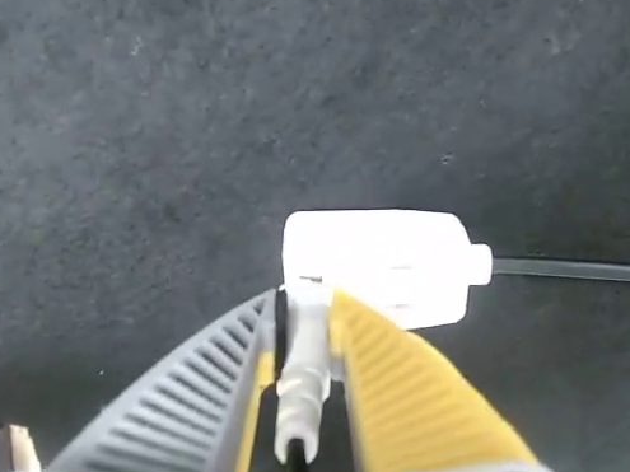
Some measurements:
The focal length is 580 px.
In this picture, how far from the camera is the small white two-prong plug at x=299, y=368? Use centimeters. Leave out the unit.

12.5

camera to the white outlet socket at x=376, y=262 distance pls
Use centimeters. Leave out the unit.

15.0

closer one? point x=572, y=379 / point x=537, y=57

point x=537, y=57

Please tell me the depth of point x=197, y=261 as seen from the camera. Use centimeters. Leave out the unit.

17.7

